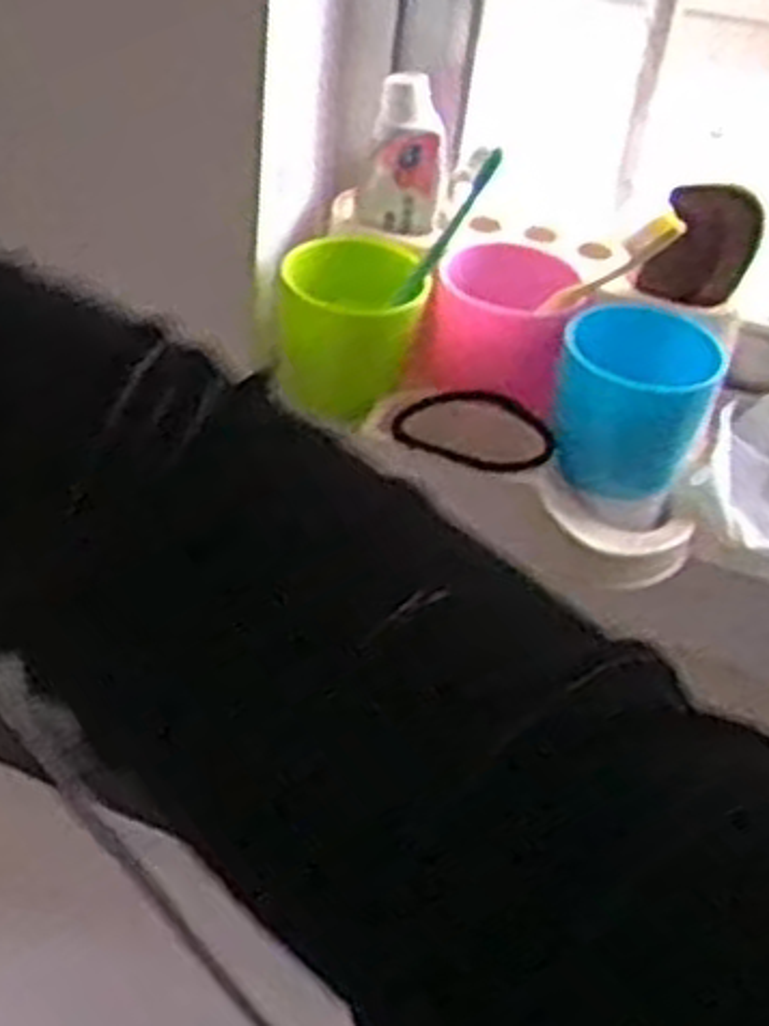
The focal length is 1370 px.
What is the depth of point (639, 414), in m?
0.650
